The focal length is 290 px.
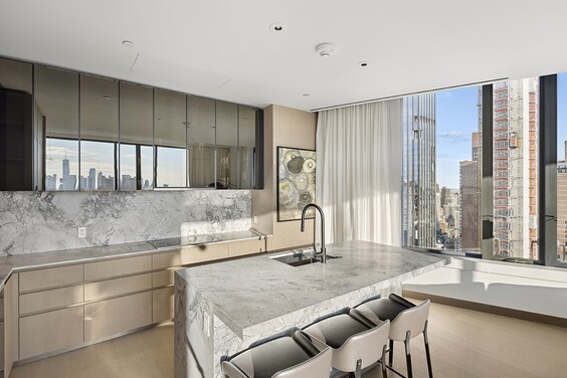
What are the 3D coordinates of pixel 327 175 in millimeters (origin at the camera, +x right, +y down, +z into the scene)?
(681, -210, 4533)

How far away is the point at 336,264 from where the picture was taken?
83.6 inches

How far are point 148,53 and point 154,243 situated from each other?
6.71ft

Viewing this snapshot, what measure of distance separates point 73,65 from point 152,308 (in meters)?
2.49

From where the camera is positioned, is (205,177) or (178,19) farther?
(205,177)

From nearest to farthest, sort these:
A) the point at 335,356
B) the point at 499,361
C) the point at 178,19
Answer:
1. the point at 335,356
2. the point at 178,19
3. the point at 499,361

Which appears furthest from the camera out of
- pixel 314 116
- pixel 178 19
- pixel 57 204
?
pixel 314 116

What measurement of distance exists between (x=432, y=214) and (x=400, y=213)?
1.40 feet

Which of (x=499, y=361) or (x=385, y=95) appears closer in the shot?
(x=499, y=361)

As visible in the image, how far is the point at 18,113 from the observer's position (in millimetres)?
2536

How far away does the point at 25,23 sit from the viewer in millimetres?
2072

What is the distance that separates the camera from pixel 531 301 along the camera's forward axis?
3.22 metres

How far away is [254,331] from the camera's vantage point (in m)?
1.24

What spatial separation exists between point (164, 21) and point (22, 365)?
9.88 feet

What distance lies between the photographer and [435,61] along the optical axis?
104 inches

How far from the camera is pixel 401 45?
2.36 m

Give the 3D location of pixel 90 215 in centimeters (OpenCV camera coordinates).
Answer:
(-209, 29, 326)

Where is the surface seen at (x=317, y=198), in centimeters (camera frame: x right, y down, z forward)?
(54, 15, 465)

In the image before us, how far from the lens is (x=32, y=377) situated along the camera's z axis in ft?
7.79

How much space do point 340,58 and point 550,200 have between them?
2.84 m

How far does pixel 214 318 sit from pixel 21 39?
8.40 ft

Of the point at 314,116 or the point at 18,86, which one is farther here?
the point at 314,116

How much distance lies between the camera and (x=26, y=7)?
6.17 ft
